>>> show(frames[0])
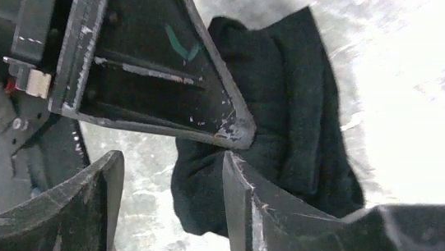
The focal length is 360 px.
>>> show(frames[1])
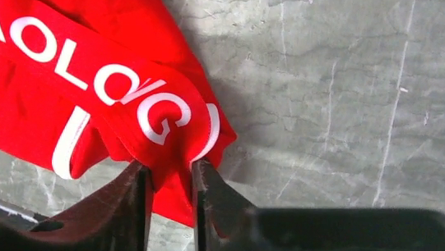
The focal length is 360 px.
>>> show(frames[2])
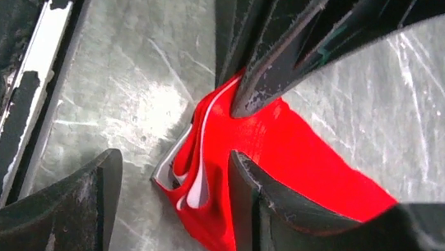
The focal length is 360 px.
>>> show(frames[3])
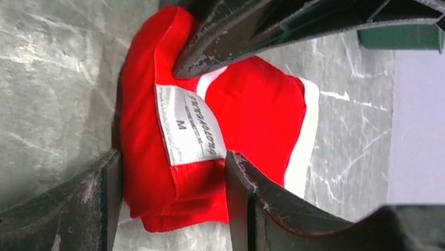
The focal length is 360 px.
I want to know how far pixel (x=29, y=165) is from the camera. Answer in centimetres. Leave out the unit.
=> 11.9
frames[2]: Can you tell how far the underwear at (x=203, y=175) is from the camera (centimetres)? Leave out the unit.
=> 16.1
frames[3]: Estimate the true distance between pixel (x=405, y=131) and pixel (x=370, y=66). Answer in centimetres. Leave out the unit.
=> 20.3
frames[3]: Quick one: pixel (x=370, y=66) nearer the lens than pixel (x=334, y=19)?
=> no
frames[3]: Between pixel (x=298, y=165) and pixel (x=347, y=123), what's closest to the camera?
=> pixel (x=298, y=165)
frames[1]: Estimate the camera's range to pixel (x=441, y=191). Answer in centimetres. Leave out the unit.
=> 14.8
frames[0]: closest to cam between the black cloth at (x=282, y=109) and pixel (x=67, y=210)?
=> pixel (x=67, y=210)
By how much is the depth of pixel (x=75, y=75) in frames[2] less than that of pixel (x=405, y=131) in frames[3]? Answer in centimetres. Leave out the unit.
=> 51.4
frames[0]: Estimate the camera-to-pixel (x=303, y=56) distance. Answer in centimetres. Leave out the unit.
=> 18.0
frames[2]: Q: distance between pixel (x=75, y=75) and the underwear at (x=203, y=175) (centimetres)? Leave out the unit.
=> 7.0
